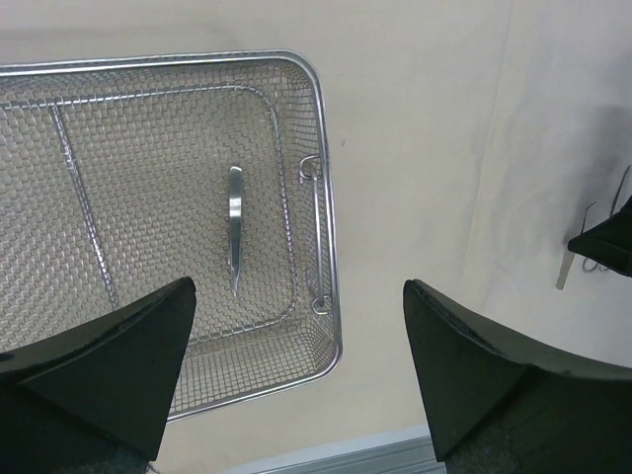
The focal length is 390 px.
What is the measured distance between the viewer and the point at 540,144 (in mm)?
398

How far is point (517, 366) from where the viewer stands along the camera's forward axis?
0.068 meters

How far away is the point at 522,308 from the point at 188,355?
1.277ft

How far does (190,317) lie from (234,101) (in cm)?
20.3

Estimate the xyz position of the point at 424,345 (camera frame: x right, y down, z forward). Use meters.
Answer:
(0.035, 0.033, 0.124)

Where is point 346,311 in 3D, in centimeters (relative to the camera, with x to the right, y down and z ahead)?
(3.2, 7.0, 38.9)

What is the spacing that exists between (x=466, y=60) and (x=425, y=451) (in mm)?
466

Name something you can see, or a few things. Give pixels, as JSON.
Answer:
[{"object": "wire-mesh tray", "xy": [327, 197]}]

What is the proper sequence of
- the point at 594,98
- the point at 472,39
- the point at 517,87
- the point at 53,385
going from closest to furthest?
the point at 53,385, the point at 472,39, the point at 517,87, the point at 594,98

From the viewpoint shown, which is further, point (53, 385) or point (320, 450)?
point (320, 450)

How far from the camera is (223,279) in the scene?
1.106 ft

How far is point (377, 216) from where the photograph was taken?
36.6 cm

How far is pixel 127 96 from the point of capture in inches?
10.59

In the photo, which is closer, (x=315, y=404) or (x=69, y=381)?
(x=69, y=381)

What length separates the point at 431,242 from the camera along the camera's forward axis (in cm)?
39.5

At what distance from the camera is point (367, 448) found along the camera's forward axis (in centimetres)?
46.8

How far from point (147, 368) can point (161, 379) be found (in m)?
0.011

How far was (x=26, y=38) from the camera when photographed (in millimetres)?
243
